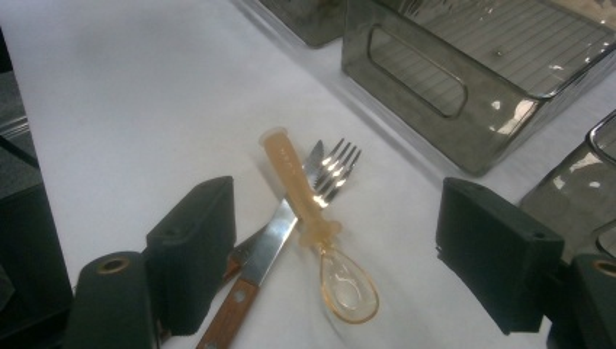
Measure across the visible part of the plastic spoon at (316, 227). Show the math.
True span ~ 13.0 cm
Opposite edges: (268, 131), (364, 322)
Span in the image = sqrt((364 - 268)**2 + (322 - 131)**2) = 214 px
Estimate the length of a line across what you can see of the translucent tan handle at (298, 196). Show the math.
True span ~ 8.1 cm
Opposite edges: (263, 135), (325, 241)
Span in the image = sqrt((325 - 263)**2 + (241 - 135)**2) = 123 px
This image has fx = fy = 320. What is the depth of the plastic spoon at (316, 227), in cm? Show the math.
Distance = focal length * true span / span in the image = 320 * 13.0 / 214 = 19.4 cm
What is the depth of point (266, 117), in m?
0.253
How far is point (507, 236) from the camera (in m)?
0.072
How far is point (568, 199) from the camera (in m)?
0.159
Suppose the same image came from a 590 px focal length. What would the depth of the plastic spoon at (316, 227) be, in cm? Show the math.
Distance = focal length * true span / span in the image = 590 * 13.0 / 214 = 35.8 cm
